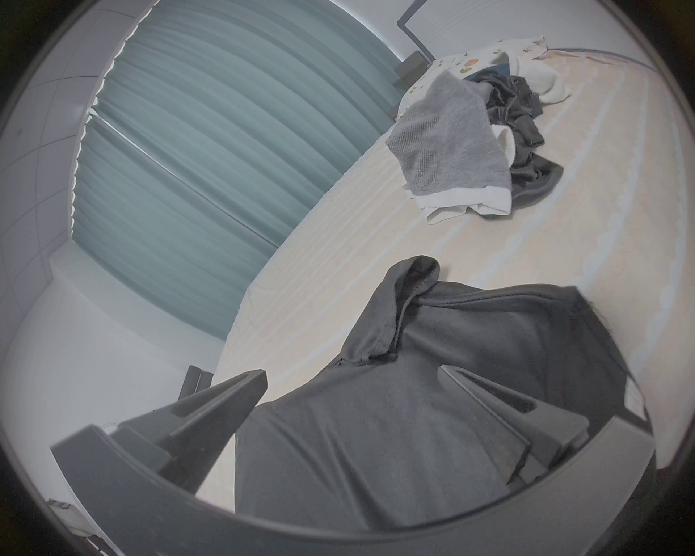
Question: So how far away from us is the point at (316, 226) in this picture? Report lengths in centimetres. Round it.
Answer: 74

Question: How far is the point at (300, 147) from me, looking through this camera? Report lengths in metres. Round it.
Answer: 1.13

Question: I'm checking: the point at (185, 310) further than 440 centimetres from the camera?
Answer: no

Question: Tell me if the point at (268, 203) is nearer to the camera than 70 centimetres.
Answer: no

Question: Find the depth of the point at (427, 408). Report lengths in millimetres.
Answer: 130

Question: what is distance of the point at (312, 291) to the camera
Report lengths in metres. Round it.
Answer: 0.43

